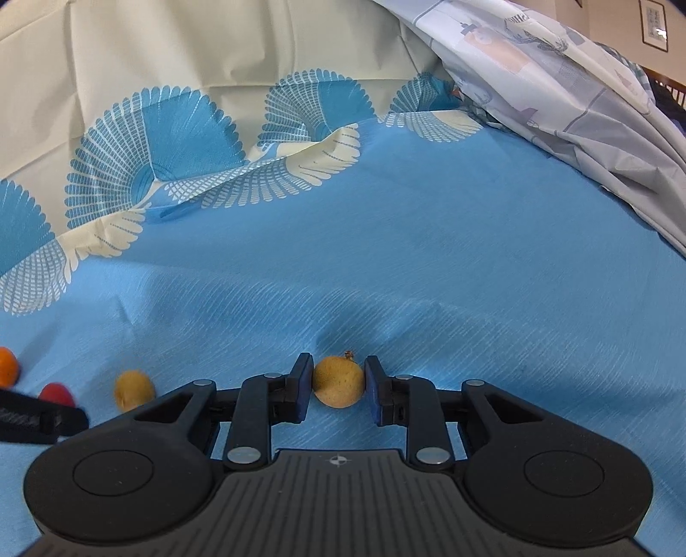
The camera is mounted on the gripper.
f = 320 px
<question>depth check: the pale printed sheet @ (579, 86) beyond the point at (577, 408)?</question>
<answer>Yes</answer>
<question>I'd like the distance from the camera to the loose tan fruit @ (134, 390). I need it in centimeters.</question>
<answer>14.4</answer>
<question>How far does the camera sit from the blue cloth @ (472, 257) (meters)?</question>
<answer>0.225</answer>
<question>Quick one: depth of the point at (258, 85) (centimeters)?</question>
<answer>38.0</answer>
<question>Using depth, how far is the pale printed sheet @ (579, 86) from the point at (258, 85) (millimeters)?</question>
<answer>524</answer>
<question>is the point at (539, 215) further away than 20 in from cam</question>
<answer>No</answer>
